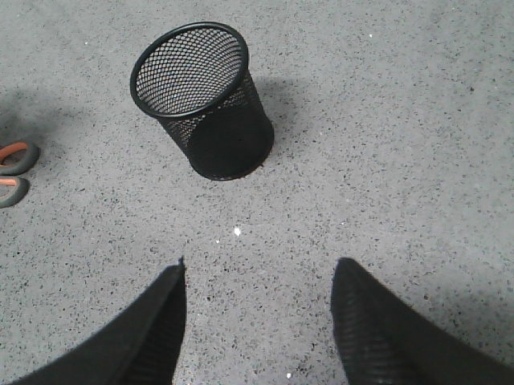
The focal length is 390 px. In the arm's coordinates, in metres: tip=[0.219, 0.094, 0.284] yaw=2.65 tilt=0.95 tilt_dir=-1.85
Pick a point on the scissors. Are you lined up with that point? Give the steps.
Scissors: at (24, 164)
Spot straight below the gripper: (337, 363)
Offset right in the image ≈ -0.288 m
Offset up in the image ≈ 0.203 m
Image right, in the arm's axes = (cos(yaw), sin(yaw)) = (cos(2.65), sin(2.65)) = (-0.882, 0.472)
Image up, in the arm's axes = (-sin(yaw), cos(yaw)) = (-0.472, -0.882)
Move = offset right · image right + offset up · image up = -0.288 · (-0.882, 0.472) + 0.203 · (-0.472, -0.882) = (0.158, -0.315) m
New position = tip + move = (0.219, 0.094) + (0.158, -0.315) = (0.377, -0.221) m
Length of the move = √(0.158² + (-0.315)²) = 0.352 m
Lined up (within 0.02 m)? 0.352 ≥ 0.02, so no
